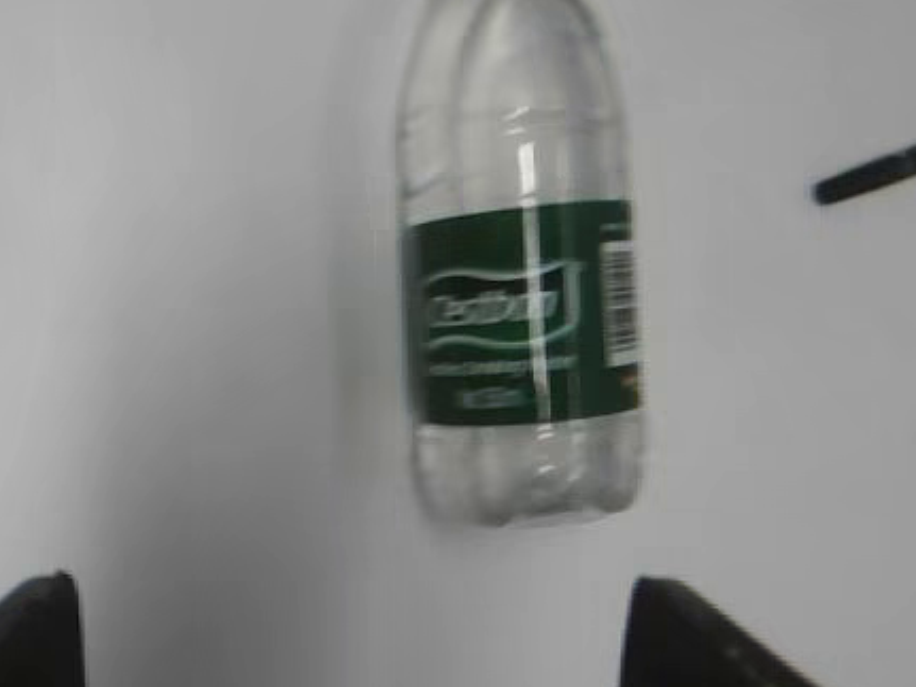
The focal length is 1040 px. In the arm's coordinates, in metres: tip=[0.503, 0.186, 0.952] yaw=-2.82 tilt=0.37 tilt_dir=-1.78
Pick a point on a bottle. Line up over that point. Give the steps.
Bottle: pixel (513, 166)
Spot straight below the gripper: (217, 458)
Gap right in the image ≈ 0.067 m
Gap up in the image ≈ 0.077 m
Image right, in the arm's axes = (cos(yaw), sin(yaw)) = (cos(-2.82), sin(-2.82)) = (-0.949, -0.316)
Image up, in the arm's axes = (-sin(yaw), cos(yaw)) = (0.316, -0.949)
Move = gap right × image right + gap up × image up = 0.067 × (-0.949, -0.316) + 0.077 × (0.316, -0.949) = (-0.039, -0.094) m
Goal = tip + move = (0.503, 0.186) + (-0.039, -0.094) = (0.464, 0.092) m
Length of the move = √((-0.039)² + (-0.094)²) = 0.102 m
Lined up already (within 0.02 m)? 0.102 ≥ 0.02, so no
